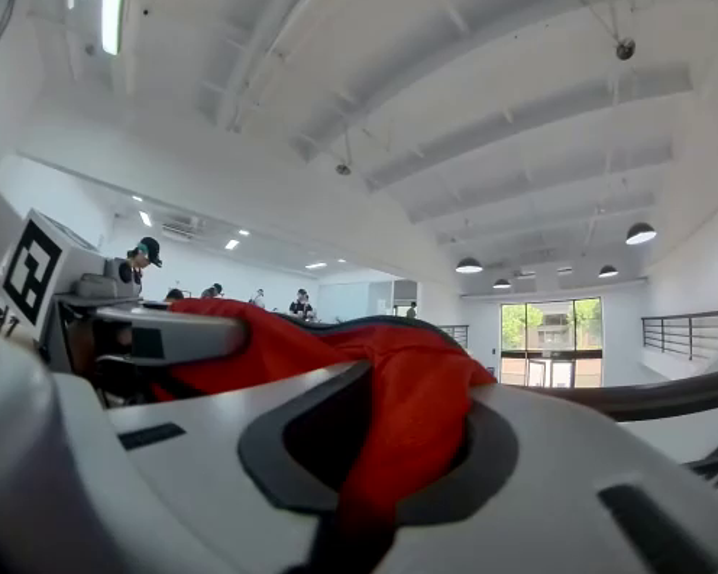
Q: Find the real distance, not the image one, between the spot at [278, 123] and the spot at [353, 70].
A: Somewhere around 1.34 metres.
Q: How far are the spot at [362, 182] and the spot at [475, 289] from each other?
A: Around 5.10 metres.
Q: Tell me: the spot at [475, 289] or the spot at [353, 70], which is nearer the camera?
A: The spot at [353, 70] sits closer.
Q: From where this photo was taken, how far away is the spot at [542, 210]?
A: It's about 3.59 metres away.
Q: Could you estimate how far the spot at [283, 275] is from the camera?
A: It's about 7.45 metres away.
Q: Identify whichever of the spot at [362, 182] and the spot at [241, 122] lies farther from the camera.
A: Farther: the spot at [362, 182]
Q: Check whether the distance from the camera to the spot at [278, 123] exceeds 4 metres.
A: no
